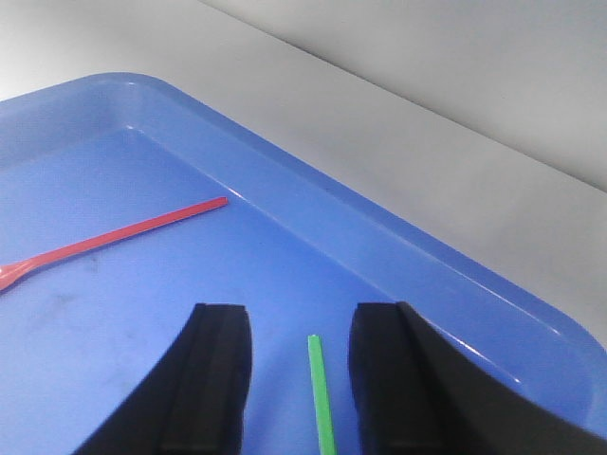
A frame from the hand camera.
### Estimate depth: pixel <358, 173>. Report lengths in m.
Approximately 0.329 m.

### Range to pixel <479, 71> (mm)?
Approximately 367 mm.

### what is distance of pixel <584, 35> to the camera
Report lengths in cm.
Approximately 31.4 cm.

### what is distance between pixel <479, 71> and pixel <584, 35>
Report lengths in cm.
Approximately 7.3 cm.

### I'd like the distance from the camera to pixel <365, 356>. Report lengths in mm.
Approximately 94 mm.

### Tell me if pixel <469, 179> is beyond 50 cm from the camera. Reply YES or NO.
NO.

